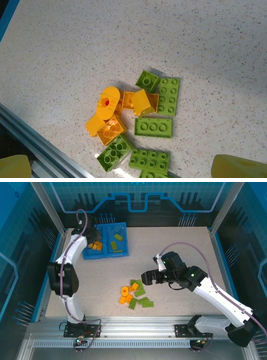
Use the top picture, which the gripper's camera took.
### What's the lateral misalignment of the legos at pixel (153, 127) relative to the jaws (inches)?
Right 2.3 inches.

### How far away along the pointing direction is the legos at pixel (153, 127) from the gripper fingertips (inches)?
About 7.4 inches.

